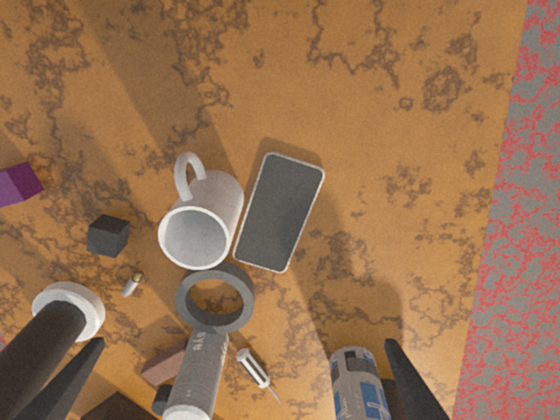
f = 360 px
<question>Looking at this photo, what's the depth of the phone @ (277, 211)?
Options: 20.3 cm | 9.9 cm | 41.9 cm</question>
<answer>41.9 cm</answer>
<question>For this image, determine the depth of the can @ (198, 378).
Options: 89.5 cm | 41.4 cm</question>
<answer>41.4 cm</answer>
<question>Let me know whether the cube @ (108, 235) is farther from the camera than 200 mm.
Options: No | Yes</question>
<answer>Yes</answer>
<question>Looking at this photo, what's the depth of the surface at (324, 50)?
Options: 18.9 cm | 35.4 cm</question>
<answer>35.4 cm</answer>
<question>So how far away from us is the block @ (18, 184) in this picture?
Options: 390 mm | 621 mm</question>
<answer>390 mm</answer>
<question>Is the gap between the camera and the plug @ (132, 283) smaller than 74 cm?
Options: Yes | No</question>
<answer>Yes</answer>
